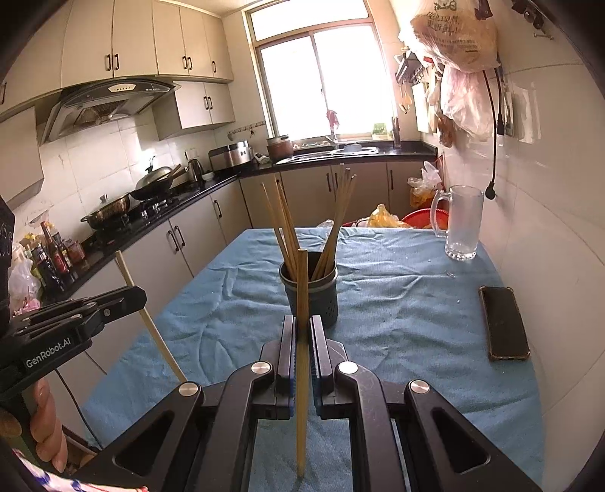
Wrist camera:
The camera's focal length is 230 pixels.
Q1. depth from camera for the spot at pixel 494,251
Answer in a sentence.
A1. The spot at pixel 494,251 is at a depth of 53.8 centimetres.

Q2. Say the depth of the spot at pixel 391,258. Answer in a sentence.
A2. Looking through the camera, the spot at pixel 391,258 is about 48.1 centimetres away.

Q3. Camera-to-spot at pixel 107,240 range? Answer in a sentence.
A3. The camera sees the spot at pixel 107,240 at a depth of 90.8 centimetres.

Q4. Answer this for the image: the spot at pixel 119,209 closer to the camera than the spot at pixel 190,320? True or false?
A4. False.

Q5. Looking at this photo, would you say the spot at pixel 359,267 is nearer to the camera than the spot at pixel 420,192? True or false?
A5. True.

